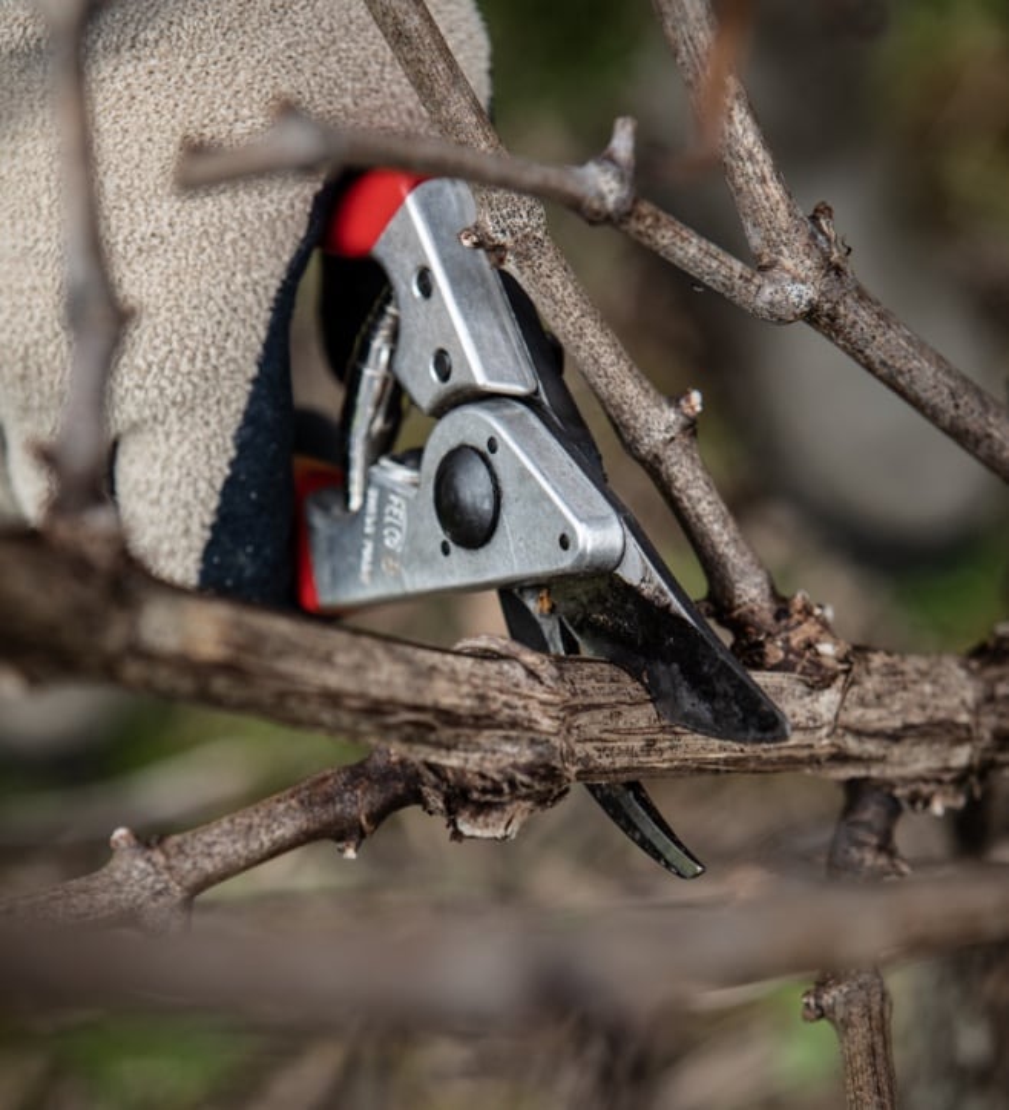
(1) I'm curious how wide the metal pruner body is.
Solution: 5.5cm.
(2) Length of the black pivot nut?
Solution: 1.7cm.
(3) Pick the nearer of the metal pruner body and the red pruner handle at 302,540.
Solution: The metal pruner body.
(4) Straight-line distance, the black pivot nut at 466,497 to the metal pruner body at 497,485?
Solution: 0.8cm.
